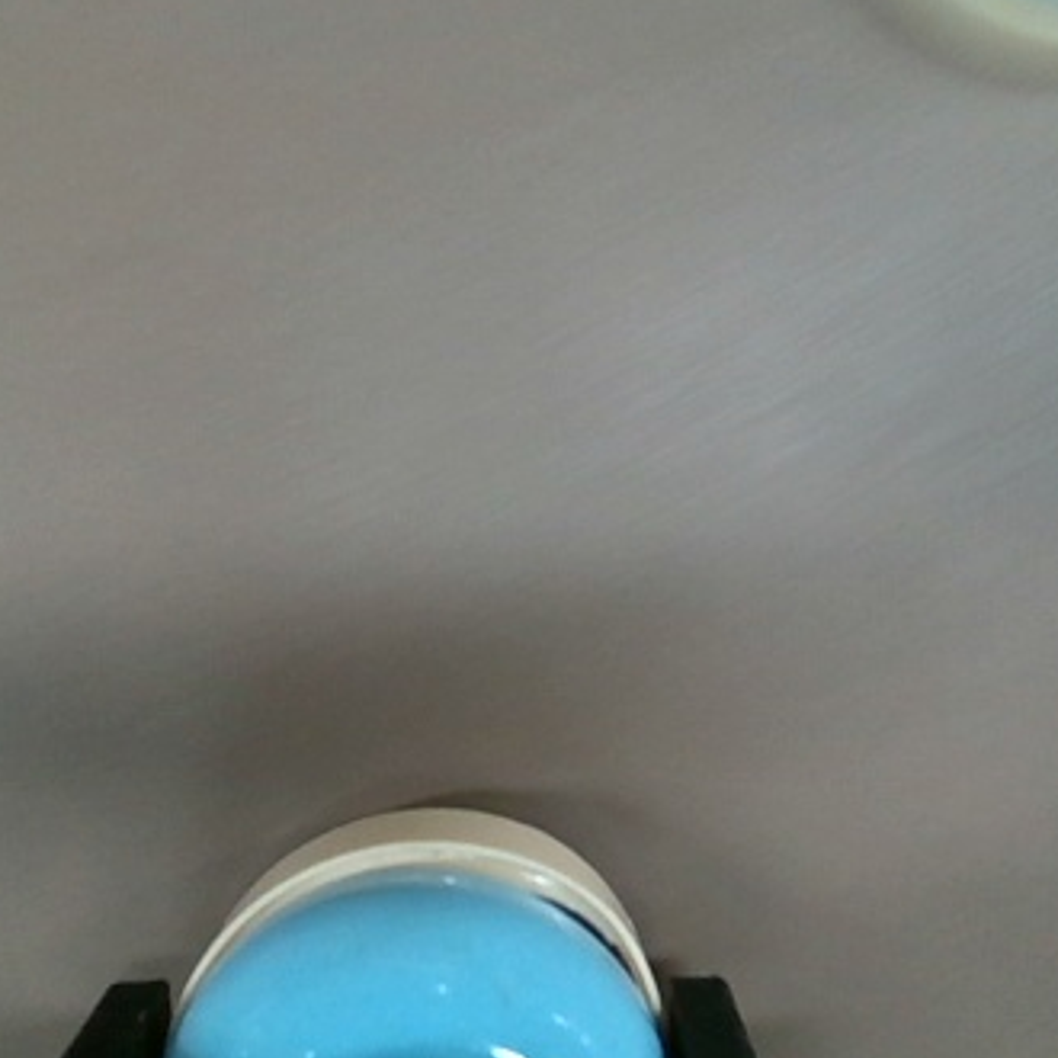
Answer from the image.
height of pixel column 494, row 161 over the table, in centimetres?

Relative to the table, the height of pixel column 494, row 161 is 0.0 cm.

